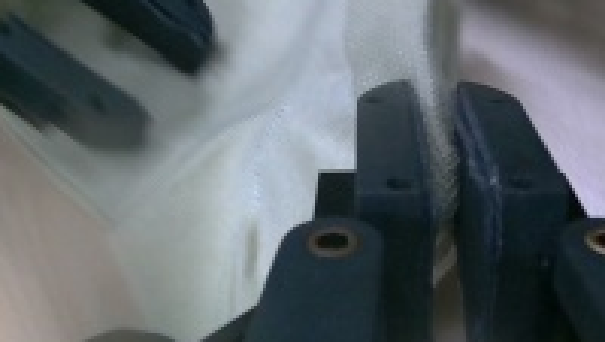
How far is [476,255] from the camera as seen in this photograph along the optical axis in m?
0.081

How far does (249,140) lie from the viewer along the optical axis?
0.469 ft

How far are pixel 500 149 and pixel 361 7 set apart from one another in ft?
0.152

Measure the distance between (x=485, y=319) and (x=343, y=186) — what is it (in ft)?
0.077

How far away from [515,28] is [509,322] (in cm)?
8.7

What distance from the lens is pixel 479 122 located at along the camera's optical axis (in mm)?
89

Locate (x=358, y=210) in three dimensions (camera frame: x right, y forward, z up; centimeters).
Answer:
(0.7, 7.6, -0.4)

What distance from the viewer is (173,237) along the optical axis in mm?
147

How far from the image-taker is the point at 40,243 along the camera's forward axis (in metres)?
0.182

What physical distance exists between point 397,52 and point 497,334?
50mm

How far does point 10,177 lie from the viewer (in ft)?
0.653

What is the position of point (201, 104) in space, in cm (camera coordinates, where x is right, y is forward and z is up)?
(-2.6, 17.4, 1.8)

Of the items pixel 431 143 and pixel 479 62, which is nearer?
pixel 431 143

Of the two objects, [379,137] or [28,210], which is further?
[28,210]

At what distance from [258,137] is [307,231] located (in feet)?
0.222

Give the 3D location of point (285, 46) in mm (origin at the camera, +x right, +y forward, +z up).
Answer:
(-4, 172, 33)

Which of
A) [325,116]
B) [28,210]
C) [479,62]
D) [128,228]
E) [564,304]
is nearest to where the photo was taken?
[564,304]

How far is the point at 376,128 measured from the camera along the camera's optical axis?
8.9 cm

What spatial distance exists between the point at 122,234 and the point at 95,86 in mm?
38

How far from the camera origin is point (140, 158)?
0.174 m

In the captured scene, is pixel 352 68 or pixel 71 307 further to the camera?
pixel 71 307

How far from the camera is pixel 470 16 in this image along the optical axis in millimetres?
151

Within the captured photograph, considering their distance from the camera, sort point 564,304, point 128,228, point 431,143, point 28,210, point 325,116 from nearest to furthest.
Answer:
point 564,304 < point 431,143 < point 325,116 < point 128,228 < point 28,210
